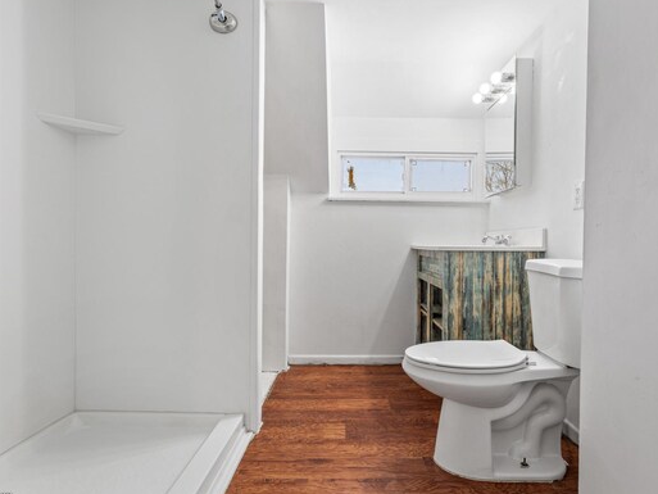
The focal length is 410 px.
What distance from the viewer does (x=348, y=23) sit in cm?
201

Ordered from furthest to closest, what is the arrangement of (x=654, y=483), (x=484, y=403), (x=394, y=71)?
(x=394, y=71) > (x=484, y=403) > (x=654, y=483)

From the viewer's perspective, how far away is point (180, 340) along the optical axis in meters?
1.84

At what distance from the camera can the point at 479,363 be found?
4.68ft

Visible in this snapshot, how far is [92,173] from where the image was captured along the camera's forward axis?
1824 mm

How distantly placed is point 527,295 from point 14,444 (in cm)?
221

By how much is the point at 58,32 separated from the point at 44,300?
1090mm

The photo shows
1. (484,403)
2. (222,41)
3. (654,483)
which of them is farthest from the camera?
(222,41)

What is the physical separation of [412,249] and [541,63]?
1358mm

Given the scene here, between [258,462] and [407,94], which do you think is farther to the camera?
[407,94]

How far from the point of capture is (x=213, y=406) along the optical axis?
184 centimetres

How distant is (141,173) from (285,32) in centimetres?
96

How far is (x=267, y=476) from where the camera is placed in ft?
4.96

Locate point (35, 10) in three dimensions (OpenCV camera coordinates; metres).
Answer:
(-1.12, -0.90, 1.61)

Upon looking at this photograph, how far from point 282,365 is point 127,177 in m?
1.50

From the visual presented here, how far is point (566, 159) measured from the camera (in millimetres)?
1790

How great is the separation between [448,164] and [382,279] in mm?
994

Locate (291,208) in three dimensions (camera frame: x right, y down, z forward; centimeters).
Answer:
(-25, -27, 288)

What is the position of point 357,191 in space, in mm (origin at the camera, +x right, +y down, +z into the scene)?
(211, -407, 3027)

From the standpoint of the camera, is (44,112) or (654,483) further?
(44,112)

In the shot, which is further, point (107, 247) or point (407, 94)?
point (407, 94)

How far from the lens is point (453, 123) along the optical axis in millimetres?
2939

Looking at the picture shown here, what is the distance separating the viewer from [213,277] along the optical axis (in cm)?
183
